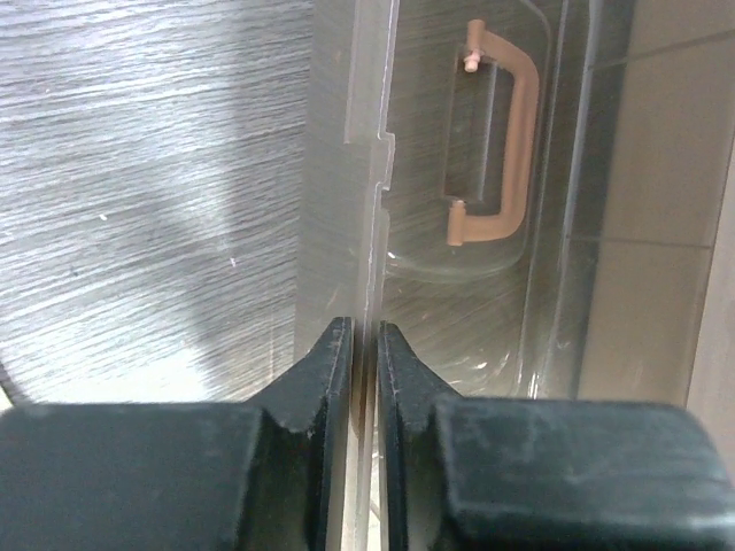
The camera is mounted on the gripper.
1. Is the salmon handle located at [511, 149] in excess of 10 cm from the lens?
Yes
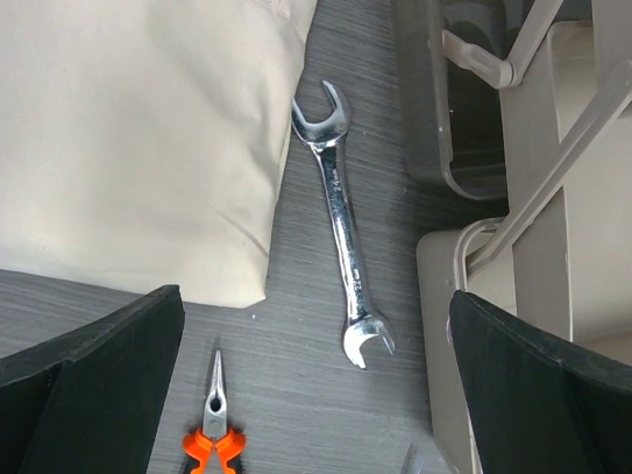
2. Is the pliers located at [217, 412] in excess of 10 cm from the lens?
Yes
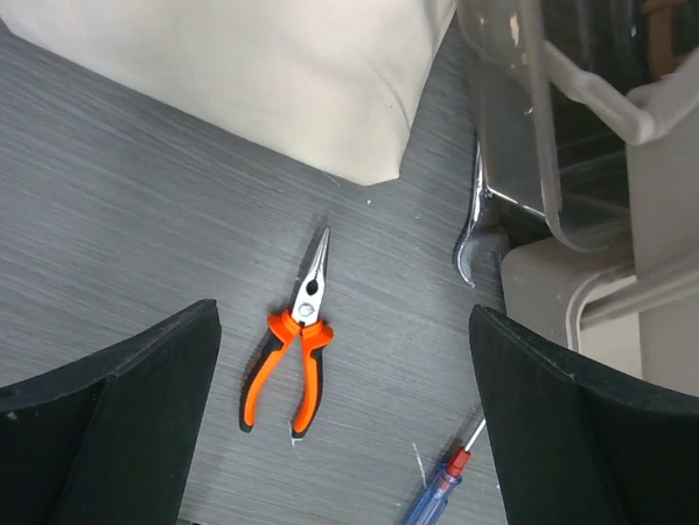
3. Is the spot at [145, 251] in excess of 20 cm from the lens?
Yes
